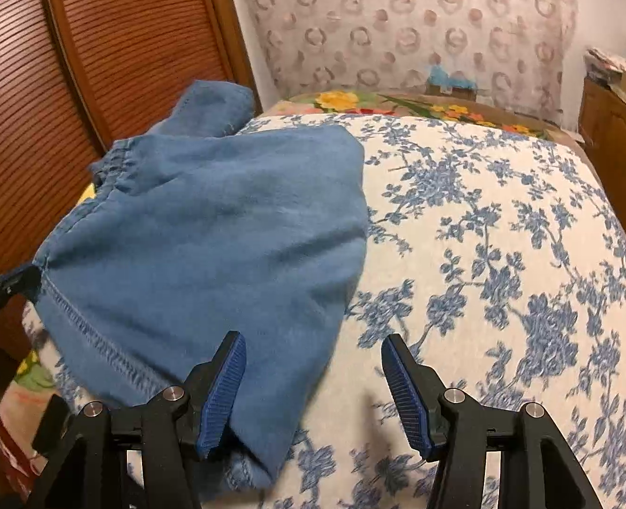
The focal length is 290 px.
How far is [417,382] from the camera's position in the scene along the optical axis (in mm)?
82

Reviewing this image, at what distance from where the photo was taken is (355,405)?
0.136m

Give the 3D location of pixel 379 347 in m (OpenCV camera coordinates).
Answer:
(0.038, 0.053, 0.156)

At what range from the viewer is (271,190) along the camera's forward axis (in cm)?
19.3

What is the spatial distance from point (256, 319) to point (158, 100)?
1045 mm

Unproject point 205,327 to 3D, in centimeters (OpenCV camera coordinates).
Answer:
(-5.7, 3.8, 14.2)

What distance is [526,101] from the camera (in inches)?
52.88

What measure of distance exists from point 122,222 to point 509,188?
0.346m

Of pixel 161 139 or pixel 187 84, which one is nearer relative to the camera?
pixel 161 139

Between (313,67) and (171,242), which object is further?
(313,67)

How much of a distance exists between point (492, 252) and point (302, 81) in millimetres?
2215

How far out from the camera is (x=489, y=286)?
6.57 inches

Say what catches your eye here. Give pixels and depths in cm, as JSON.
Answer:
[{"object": "pants", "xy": [208, 252], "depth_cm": 17.5}, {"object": "bed cover", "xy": [509, 257], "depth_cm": 17.9}]

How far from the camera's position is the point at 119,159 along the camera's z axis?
255 millimetres

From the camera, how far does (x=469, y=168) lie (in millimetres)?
258

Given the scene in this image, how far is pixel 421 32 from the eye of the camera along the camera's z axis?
1.363m

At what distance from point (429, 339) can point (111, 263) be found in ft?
0.751

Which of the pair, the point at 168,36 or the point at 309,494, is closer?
the point at 309,494
